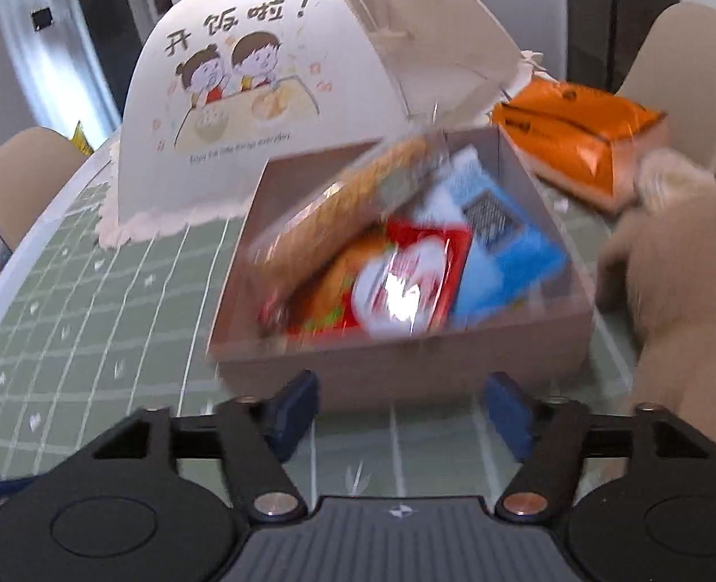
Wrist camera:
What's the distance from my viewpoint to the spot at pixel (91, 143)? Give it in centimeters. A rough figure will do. 243
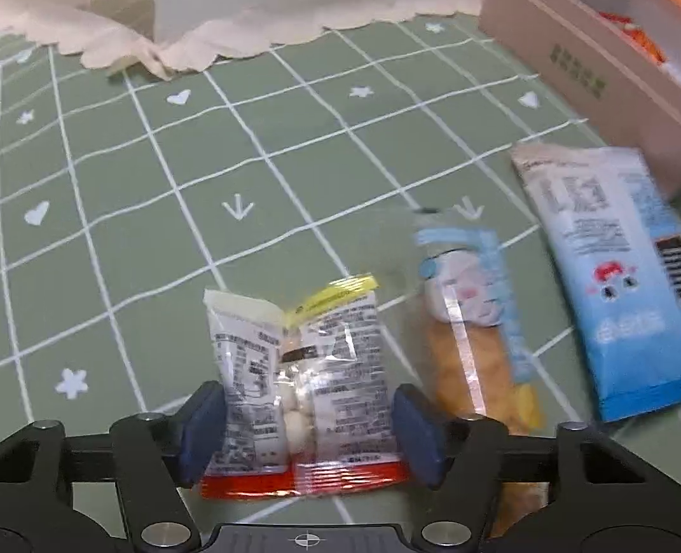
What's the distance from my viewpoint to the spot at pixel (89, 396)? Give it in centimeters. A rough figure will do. 16
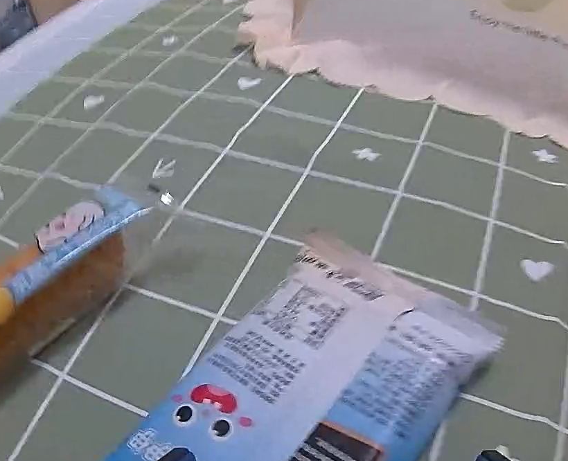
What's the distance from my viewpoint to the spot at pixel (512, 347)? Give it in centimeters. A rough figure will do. 19
